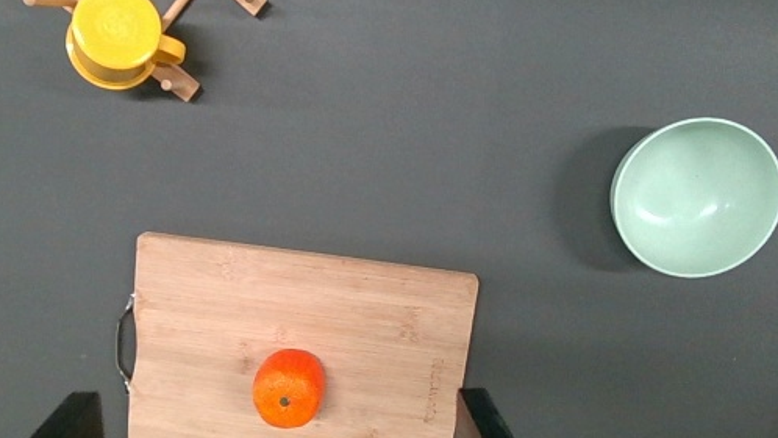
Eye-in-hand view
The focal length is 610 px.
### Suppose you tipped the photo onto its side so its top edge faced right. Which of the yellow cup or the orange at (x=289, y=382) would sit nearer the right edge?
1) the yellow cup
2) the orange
1) the yellow cup

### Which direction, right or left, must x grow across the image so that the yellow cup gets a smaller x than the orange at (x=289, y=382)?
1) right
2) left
1) right

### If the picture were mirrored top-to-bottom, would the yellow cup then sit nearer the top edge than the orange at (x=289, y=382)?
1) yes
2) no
2) no

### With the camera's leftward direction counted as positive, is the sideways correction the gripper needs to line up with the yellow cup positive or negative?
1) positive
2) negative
1) positive

